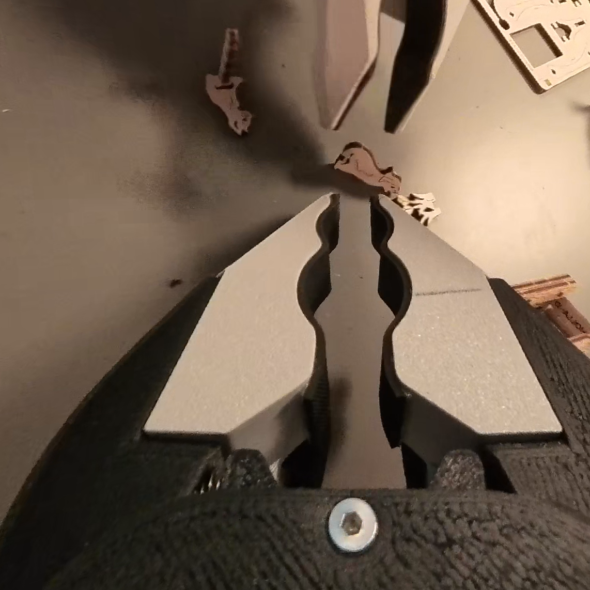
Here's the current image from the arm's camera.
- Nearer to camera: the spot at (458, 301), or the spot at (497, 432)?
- The spot at (497, 432).
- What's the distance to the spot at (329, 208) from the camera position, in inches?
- 4.7 inches.
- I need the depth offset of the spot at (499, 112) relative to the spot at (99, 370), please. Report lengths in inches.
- 2.5 inches.
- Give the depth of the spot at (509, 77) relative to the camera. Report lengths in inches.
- 8.0 inches.
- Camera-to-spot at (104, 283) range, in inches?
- 5.3 inches.
